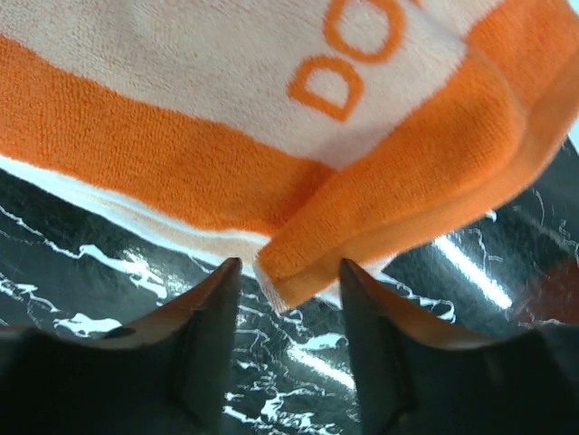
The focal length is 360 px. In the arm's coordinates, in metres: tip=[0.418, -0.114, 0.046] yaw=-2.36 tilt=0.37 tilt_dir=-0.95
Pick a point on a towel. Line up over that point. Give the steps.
Towel: at (290, 136)
Where the gripper would land: (288, 263)
Gap right in the picture ≈ 0.003 m
Gap up in the picture ≈ 0.050 m
Picture right, in the arm's axes = (cos(yaw), sin(yaw)) = (cos(-2.36), sin(-2.36)) = (-0.710, -0.704)
Picture up, in the arm's axes = (-sin(yaw), cos(yaw)) = (0.704, -0.710)
Move = gap right × picture right + gap up × picture up = 0.003 × (-0.710, -0.704) + 0.050 × (0.704, -0.710) = (0.033, -0.038) m
Target = tip + move = (0.418, -0.114) + (0.033, -0.038) = (0.451, -0.152) m
Length of the move = √(0.033² + (-0.038)²) = 0.050 m
Lined up before the move (within 0.02 m)? 0.050 ≥ 0.02, so no
